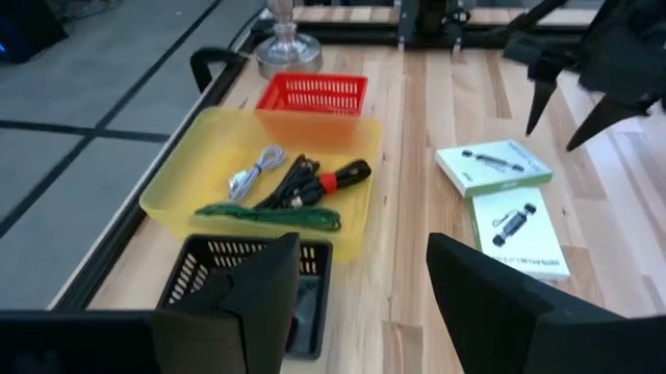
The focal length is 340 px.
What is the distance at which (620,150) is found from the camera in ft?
1.534

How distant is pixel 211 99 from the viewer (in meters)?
0.583

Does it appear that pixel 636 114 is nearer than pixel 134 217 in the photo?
Yes

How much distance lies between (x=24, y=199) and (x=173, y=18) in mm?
2135

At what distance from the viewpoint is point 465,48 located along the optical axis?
67.1 centimetres

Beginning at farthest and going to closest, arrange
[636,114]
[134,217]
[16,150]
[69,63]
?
[69,63]
[16,150]
[134,217]
[636,114]

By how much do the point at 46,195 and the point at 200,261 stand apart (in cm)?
186.3

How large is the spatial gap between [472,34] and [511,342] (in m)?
0.730

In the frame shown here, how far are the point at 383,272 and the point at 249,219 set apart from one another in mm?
163

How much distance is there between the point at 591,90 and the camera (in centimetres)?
30.3

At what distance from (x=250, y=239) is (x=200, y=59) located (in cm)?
46.4

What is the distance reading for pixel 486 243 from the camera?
0.366 metres

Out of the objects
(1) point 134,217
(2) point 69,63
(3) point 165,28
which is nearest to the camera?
(1) point 134,217

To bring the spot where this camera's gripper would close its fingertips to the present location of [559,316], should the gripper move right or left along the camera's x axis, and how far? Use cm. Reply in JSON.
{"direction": "right", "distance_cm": 2.8}

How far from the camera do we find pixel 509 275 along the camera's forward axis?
74 mm

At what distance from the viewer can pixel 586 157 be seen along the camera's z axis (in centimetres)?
46.2

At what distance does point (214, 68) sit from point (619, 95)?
63.2 centimetres

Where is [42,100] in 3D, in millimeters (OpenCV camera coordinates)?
(-2003, -615, 2279)

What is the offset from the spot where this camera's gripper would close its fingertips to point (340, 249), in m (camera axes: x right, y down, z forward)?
(-0.004, 0.044, 0.246)

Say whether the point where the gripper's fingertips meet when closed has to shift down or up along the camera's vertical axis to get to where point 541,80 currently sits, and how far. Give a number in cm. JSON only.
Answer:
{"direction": "up", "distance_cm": 13.3}

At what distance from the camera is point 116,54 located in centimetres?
266.1

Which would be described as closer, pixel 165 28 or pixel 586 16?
pixel 586 16

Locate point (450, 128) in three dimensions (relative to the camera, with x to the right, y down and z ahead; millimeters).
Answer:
(177, -95, 518)

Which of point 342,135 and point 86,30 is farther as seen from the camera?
point 86,30

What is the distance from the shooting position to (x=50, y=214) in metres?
1.596

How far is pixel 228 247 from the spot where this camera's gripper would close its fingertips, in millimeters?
275

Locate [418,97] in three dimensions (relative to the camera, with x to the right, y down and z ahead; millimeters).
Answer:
(143, -159, 575)
